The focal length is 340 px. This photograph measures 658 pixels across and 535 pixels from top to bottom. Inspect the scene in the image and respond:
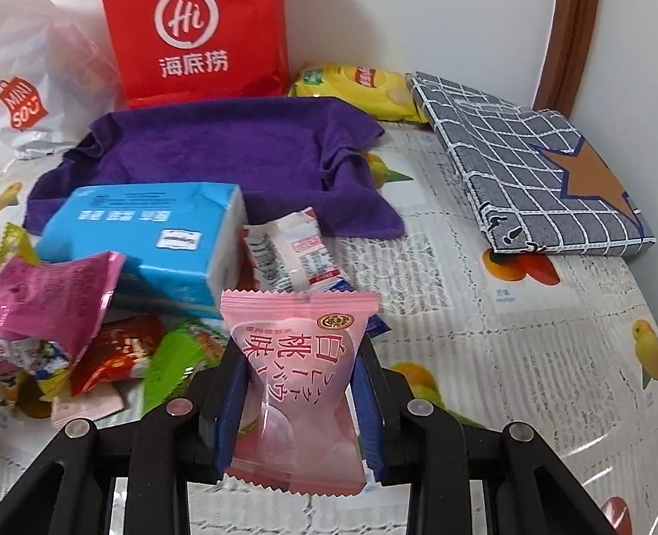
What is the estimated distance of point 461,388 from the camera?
197mm

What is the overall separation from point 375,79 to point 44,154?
525mm

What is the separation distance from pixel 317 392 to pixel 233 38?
39.7 centimetres

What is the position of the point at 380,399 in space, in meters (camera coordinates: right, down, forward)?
(0.013, 0.033, 0.081)

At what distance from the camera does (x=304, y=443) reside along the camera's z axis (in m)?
0.091

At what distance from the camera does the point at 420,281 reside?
251 mm

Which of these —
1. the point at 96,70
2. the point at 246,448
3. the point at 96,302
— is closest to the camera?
the point at 246,448

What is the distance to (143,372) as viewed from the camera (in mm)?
180

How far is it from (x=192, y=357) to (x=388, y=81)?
439mm

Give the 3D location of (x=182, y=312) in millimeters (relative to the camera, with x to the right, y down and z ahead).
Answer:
(-97, 31, 213)

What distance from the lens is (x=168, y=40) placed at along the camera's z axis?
12.66 inches

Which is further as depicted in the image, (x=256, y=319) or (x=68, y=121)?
(x=68, y=121)

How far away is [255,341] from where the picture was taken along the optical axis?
0.335 feet

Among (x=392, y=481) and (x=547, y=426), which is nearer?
(x=392, y=481)

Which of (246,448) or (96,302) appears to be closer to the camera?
(246,448)

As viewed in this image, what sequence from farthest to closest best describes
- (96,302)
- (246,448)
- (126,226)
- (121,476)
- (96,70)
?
(96,70), (126,226), (96,302), (246,448), (121,476)

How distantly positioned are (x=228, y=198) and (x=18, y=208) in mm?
339

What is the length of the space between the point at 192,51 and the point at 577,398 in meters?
0.518

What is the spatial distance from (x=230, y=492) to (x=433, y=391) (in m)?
0.132

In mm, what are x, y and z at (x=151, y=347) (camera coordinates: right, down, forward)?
(-108, 51, 189)

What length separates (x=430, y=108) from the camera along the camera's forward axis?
35.3cm

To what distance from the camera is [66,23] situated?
27.9cm

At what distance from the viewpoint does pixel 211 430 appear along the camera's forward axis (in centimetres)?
6.8
